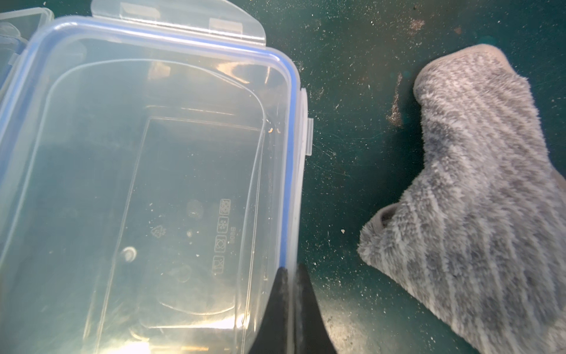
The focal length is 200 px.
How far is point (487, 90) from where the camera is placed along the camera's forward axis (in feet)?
0.527

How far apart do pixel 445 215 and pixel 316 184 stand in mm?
96

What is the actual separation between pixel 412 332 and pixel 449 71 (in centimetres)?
20.3

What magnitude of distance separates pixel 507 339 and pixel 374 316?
0.246ft

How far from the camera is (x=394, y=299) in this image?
0.534 feet

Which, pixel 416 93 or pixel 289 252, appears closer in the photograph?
pixel 289 252

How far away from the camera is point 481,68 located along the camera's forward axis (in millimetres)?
173

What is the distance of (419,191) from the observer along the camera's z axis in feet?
0.441

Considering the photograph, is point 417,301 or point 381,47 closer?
point 417,301

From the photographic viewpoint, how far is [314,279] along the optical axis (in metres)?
0.171

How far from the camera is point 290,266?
0.096 meters

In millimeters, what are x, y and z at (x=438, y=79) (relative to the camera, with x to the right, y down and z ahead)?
(130, -68, 166)

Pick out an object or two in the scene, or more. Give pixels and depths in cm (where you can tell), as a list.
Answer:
- grey fuzzy sock (475, 214): 12.5 cm
- lid (288, 172)

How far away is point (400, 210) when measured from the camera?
13.5cm

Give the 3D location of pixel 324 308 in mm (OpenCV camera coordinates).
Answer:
(34, 111, 166)

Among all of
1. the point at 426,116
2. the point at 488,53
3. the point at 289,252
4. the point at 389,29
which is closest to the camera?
the point at 289,252

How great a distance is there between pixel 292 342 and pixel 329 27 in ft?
0.854

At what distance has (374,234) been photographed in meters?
0.166
